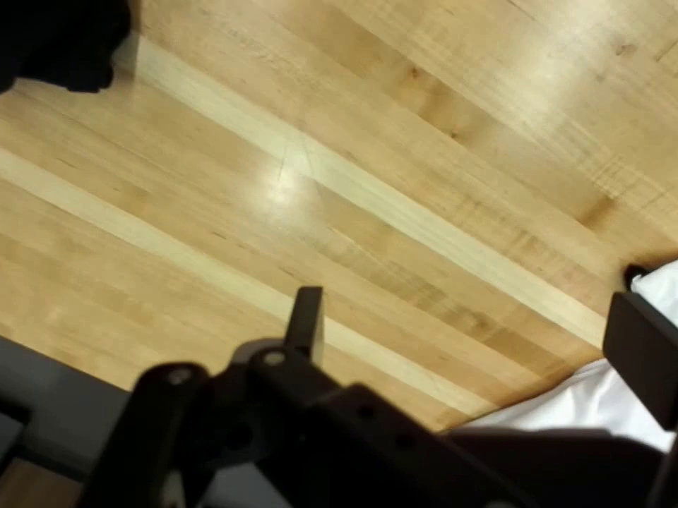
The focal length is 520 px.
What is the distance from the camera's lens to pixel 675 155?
32.4 cm

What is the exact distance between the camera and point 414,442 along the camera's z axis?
0.278 feet

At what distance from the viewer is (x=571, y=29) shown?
0.959 feet

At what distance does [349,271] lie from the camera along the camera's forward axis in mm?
408

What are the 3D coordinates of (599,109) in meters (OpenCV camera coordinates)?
(0.163, -0.091, 0.315)

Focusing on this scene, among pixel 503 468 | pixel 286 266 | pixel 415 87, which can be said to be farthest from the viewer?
pixel 286 266

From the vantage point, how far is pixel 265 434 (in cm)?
11.5

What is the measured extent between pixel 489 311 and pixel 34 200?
1.189 feet

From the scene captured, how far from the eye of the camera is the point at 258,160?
0.365 meters

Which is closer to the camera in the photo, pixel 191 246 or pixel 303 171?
pixel 303 171

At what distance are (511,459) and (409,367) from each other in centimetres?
38.1

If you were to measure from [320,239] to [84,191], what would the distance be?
0.178 metres

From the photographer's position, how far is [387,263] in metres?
0.399

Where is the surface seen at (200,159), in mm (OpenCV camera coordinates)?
(-97, -67, 370)

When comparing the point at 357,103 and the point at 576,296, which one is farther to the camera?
the point at 576,296

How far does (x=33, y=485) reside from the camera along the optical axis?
212.0cm

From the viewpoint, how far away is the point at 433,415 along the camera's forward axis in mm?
495

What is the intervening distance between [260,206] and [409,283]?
0.129m

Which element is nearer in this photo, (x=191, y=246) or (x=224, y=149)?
(x=224, y=149)

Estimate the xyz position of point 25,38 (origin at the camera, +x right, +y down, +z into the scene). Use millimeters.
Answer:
(-172, -119, 299)

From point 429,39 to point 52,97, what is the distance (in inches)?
9.89

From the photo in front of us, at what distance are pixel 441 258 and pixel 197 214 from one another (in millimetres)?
187

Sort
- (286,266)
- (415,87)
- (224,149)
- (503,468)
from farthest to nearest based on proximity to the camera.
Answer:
(286,266), (224,149), (415,87), (503,468)
